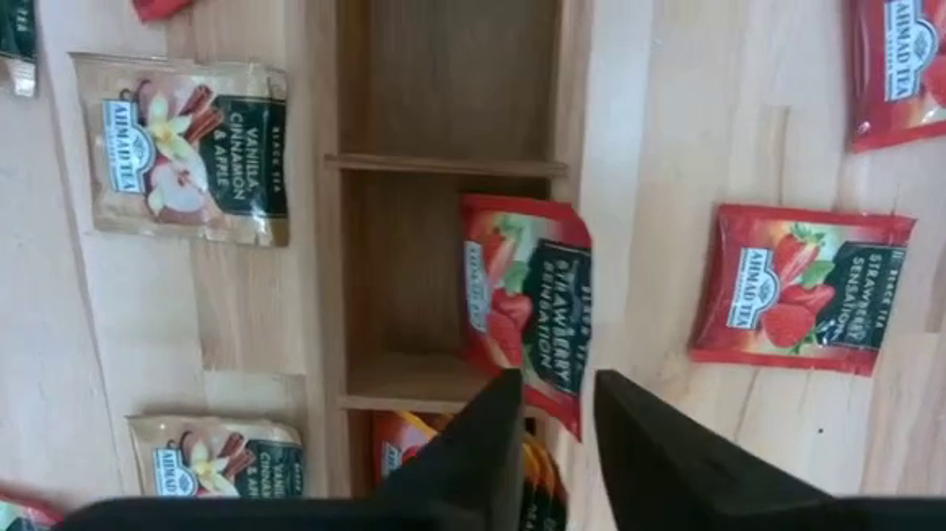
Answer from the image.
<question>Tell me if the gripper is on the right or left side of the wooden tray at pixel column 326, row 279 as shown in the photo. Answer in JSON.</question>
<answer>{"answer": "right"}</answer>
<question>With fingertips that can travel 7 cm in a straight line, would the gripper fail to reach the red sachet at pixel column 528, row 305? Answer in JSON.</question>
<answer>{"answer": false}</answer>
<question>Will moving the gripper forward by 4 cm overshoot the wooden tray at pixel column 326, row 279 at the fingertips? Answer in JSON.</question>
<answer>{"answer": false}</answer>
